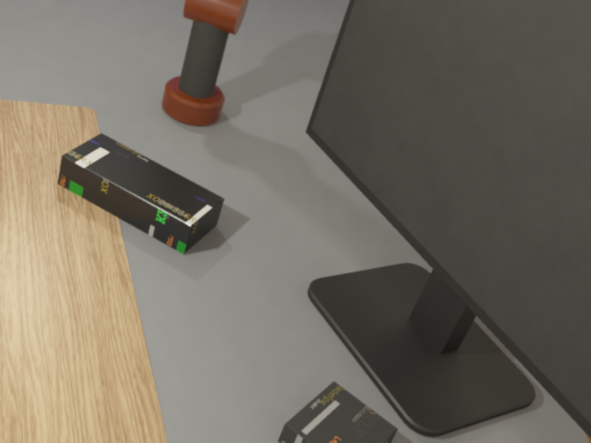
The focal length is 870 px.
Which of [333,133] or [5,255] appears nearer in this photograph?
[5,255]

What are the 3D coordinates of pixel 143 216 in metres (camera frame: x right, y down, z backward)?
(-0.162, -0.005, -0.928)

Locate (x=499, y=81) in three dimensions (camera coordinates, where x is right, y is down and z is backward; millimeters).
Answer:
(182, -125, -784)

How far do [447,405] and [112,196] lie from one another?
0.410 metres

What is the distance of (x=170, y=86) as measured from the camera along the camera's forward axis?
1144 millimetres

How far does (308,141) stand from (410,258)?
25.1cm

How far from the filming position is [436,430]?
2.667 ft

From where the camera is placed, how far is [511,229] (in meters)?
0.792

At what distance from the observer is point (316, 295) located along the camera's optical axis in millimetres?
921

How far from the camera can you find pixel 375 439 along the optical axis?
76.2 cm

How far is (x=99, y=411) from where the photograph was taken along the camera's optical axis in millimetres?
728

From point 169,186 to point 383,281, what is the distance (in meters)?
0.259

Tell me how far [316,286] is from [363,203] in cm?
21.3

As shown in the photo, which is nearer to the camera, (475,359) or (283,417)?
(283,417)

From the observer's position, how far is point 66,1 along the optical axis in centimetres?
134.4

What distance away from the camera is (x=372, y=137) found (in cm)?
93.6

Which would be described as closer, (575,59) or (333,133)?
(575,59)

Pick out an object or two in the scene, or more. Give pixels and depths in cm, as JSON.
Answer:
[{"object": "monitor", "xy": [502, 206], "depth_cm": 79.8}, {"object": "box", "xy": [141, 192], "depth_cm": 92.7}]
